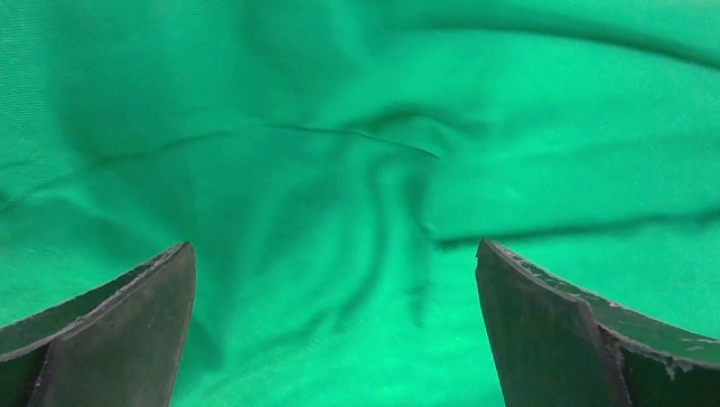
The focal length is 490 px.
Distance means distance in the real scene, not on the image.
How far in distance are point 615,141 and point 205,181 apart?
0.631ft

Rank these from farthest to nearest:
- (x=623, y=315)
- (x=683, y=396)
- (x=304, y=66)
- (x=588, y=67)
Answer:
(x=588, y=67)
(x=304, y=66)
(x=623, y=315)
(x=683, y=396)

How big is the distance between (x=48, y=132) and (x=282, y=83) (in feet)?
0.265

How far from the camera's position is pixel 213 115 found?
173mm

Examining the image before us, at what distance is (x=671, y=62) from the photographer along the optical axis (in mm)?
231

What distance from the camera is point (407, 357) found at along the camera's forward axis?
240 millimetres

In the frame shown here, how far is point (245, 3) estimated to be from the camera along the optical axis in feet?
0.536

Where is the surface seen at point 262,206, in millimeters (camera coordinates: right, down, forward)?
(-39, 1, 191)

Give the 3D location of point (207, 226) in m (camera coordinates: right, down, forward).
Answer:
(-0.059, 0.009, 0.186)

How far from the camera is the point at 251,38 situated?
168 mm

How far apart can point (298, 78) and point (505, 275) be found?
10.2 cm

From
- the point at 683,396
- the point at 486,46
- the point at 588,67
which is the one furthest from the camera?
the point at 588,67

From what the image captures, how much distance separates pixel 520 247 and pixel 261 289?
127 mm

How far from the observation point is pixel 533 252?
0.803 feet

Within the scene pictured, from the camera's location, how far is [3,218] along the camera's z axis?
0.528 ft

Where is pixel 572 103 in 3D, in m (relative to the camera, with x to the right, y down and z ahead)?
(0.096, -0.045, 0.222)

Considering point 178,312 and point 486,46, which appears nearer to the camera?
point 178,312

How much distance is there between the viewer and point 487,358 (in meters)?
0.258

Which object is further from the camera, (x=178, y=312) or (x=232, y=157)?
(x=232, y=157)

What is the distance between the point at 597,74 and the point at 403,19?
0.326 feet

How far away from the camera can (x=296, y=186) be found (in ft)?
0.633

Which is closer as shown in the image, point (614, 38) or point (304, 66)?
point (304, 66)

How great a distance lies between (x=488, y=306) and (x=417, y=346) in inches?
4.29
